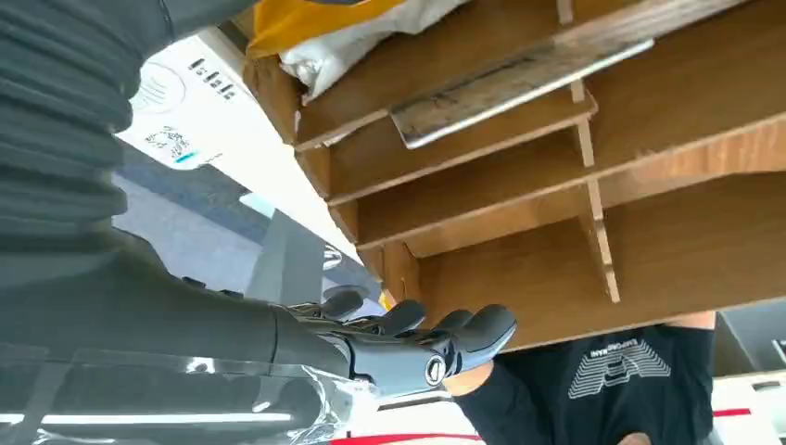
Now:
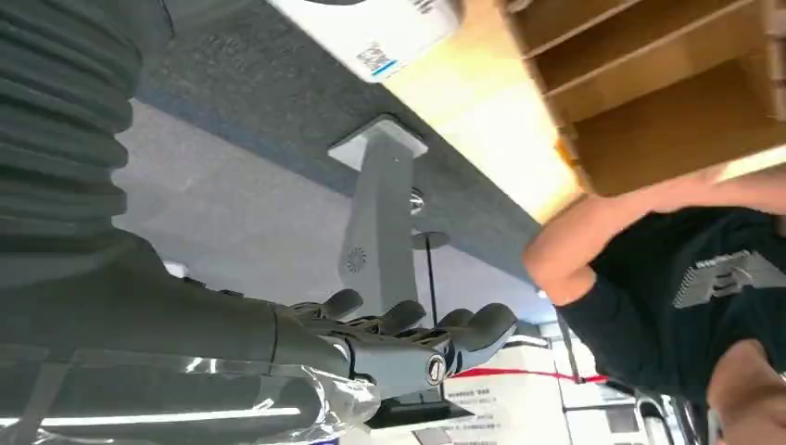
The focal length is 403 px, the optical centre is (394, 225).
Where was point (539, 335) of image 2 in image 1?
hidden
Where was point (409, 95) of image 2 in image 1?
[253, 183]
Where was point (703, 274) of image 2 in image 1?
[596, 363]
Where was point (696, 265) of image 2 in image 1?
[590, 354]
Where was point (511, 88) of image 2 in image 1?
hidden
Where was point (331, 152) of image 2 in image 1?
[242, 199]
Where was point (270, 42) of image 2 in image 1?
hidden
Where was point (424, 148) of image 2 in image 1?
hidden
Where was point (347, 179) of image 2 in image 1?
[260, 228]
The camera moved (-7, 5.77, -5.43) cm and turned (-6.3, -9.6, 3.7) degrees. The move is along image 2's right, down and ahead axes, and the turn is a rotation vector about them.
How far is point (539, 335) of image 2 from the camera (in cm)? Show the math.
Same point in image 1: hidden, so can't triangulate
Depth ≈ 539.6 cm
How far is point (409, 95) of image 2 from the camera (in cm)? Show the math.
Same point in image 1: (253, 183)
Lens distortion: small
With the camera's turn undone = (253, 183) rotated by (6.3, 9.6, -3.7) degrees = (320, 147)
Parallax in x = 320 - 409 = -89 px
Pixels from centre = 320 - 394 = -74 px
Depth = (focal length * move right - pixels from centre * move ahead) / parallax = (403 * (-7) - (-74) * (-5.43)) / (-89) = (-2821 - 401.82) / (-89) = -3222.82 / (-89) = 36.2 cm
